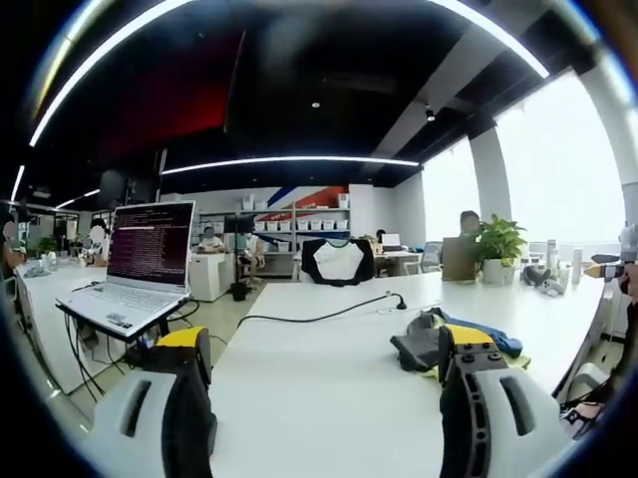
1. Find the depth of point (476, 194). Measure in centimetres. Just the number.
264.2
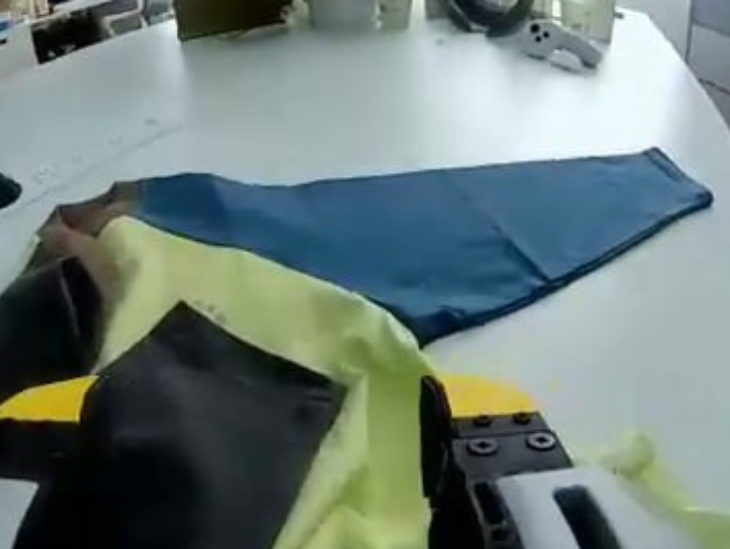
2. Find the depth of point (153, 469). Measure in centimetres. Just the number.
12.3
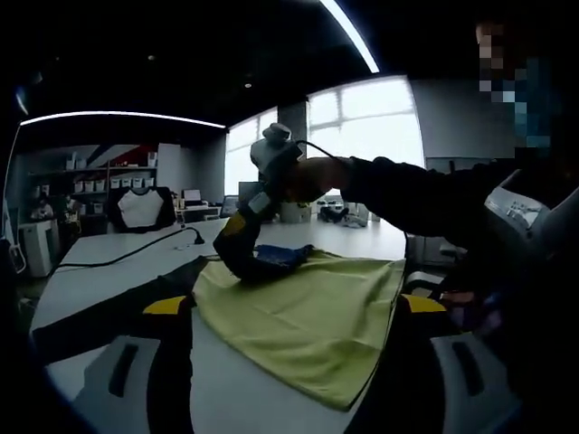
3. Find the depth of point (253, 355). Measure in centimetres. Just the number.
14.3
